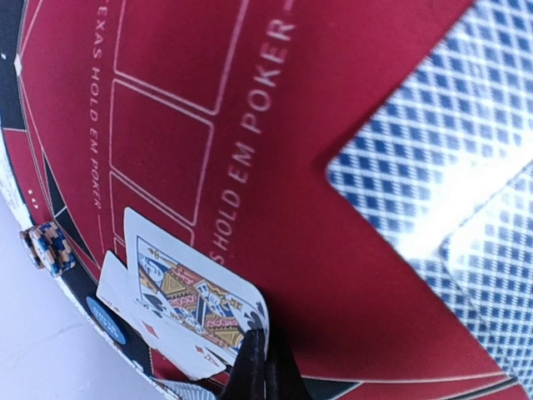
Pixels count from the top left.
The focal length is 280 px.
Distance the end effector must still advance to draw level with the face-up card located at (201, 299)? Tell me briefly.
About 1.3 centimeters along the axis.
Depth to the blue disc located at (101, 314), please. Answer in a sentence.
It's 18.6 centimeters away.
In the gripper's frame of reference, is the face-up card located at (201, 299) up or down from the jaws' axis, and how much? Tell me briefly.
Just 0.7 centimeters up.
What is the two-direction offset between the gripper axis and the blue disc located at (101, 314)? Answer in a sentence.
The in-plane displacement from the gripper axis to the blue disc located at (101, 314) amounts to 13.0 centimeters to the left and 7.7 centimeters down.
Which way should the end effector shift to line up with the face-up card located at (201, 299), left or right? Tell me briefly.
Left, that's it.
